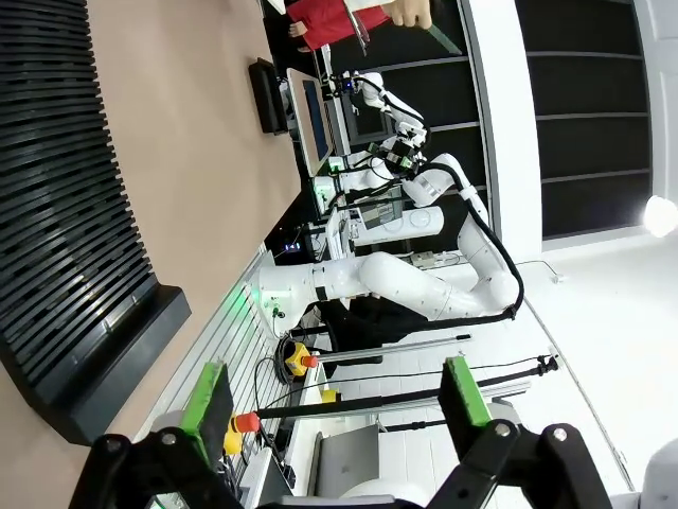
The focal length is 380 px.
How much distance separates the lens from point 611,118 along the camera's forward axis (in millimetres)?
4079

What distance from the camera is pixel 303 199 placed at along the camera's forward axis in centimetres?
209.3

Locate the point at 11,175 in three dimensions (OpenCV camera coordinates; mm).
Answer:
(-210, -54, 177)

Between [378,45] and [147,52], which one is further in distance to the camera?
[378,45]

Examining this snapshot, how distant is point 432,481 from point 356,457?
5.701ft

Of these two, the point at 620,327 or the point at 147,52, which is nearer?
the point at 147,52

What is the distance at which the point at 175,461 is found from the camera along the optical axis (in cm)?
8.1

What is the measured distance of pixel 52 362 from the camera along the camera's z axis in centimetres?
20.1

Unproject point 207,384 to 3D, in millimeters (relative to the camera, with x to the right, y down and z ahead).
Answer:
(-43, 41, 118)

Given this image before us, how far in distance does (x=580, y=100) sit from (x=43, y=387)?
5578 millimetres

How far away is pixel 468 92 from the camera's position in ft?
13.907

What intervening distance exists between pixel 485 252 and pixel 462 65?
13.125ft

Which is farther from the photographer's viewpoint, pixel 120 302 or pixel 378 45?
pixel 378 45

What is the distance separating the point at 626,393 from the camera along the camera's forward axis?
2451mm

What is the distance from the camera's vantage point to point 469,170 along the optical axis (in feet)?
15.550

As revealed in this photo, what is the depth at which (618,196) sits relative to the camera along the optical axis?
4583mm

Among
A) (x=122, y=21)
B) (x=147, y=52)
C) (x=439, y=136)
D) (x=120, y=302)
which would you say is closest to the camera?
(x=120, y=302)

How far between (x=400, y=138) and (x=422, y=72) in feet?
12.366

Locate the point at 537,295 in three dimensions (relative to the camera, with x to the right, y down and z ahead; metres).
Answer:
(2.346, 0.413, 4.102)

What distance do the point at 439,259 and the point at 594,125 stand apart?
292.7cm

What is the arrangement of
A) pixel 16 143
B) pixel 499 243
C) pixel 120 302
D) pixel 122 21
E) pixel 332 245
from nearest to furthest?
pixel 16 143
pixel 120 302
pixel 122 21
pixel 499 243
pixel 332 245

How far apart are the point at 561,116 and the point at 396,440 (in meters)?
4.357

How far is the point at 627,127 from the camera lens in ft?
13.411
